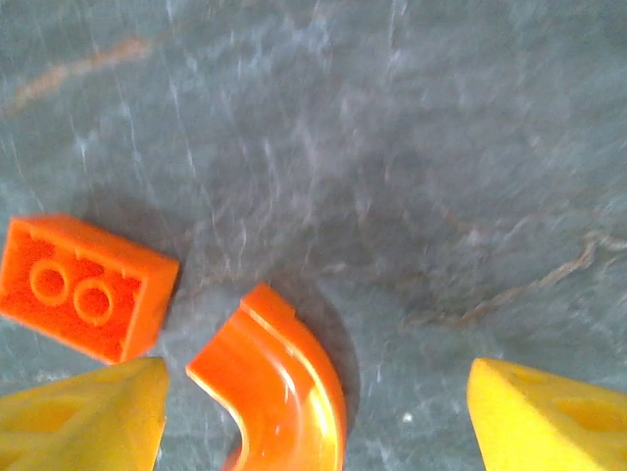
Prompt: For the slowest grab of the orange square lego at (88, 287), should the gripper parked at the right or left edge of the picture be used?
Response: Right

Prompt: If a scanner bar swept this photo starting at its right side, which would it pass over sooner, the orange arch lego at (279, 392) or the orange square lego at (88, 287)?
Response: The orange arch lego

